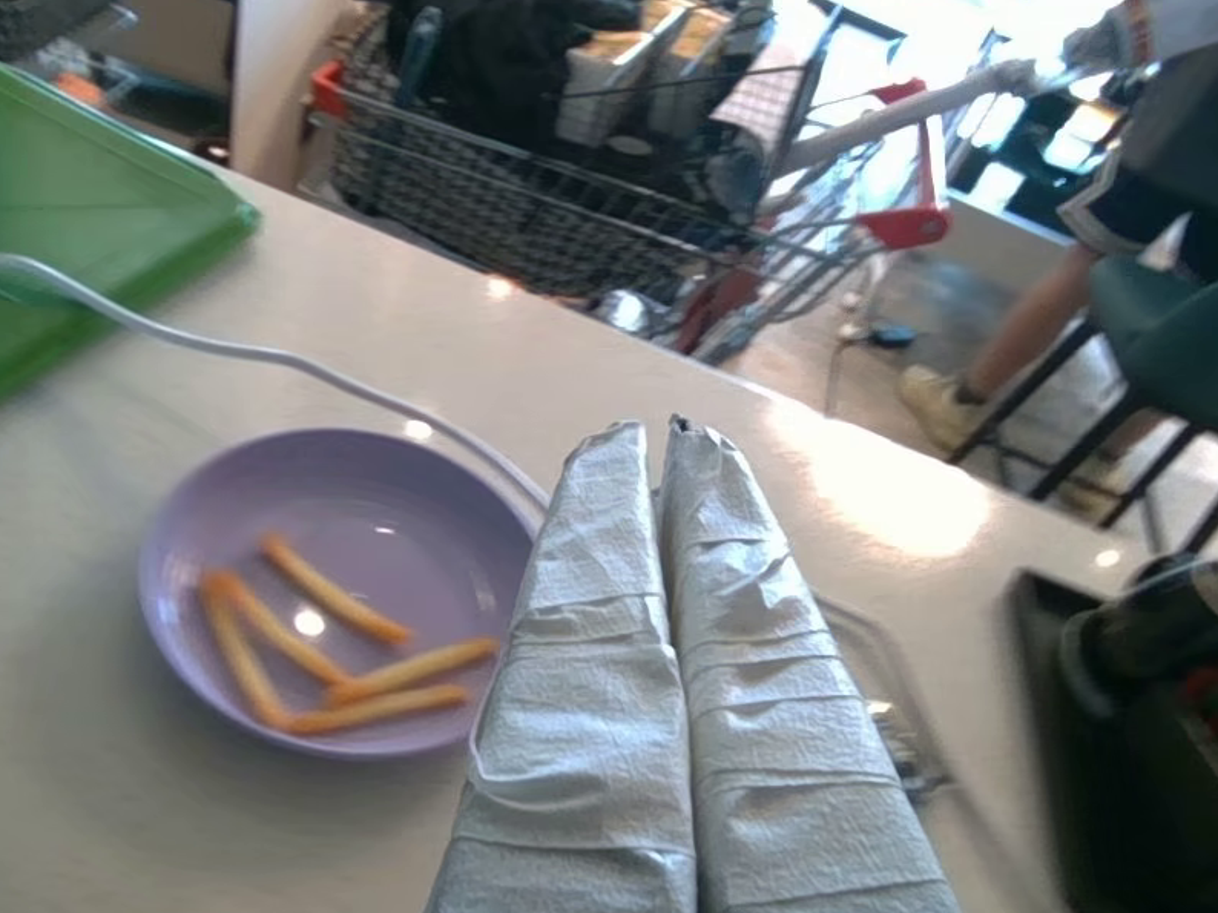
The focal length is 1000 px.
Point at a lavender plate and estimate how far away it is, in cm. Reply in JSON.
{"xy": [402, 527], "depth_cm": 52.8}
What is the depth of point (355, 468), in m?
0.524
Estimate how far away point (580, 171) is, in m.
1.063
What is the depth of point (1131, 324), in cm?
168.4
